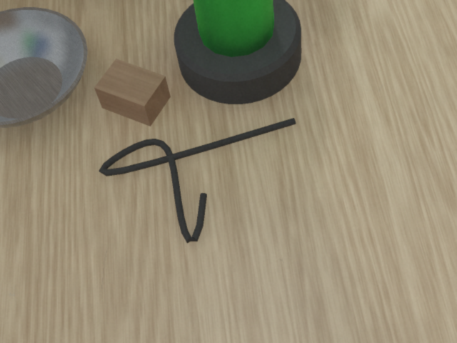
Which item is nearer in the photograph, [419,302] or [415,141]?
[419,302]

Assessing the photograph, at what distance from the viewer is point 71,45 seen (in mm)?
582

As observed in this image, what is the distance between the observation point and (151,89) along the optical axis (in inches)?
21.33

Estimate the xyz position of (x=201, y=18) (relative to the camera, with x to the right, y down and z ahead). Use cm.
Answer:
(-1.9, -11.0, 52.2)

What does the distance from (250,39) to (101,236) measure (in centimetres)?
17.7

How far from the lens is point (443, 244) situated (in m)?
0.480

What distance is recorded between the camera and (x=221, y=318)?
46.6 centimetres

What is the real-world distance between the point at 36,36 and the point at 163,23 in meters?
0.105

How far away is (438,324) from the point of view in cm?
45.1

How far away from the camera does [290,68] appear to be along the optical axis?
21.59 inches

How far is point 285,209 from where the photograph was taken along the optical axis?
505 millimetres

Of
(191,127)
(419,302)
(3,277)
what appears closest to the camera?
(419,302)

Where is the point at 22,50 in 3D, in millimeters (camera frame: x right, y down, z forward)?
(-171, -100, 601)

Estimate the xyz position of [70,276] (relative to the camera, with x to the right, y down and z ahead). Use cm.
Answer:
(-10.7, 7.1, 49.2)

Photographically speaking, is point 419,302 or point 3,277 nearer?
point 419,302

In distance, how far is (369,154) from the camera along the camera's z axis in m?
0.523

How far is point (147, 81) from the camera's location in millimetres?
547

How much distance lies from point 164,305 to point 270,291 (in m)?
0.070

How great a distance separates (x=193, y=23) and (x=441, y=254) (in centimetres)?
25.3

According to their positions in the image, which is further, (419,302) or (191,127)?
(191,127)

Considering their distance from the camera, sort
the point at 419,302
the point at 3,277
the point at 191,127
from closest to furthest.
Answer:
the point at 419,302 < the point at 3,277 < the point at 191,127

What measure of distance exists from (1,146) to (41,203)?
0.066 m

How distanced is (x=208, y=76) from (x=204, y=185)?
81 millimetres
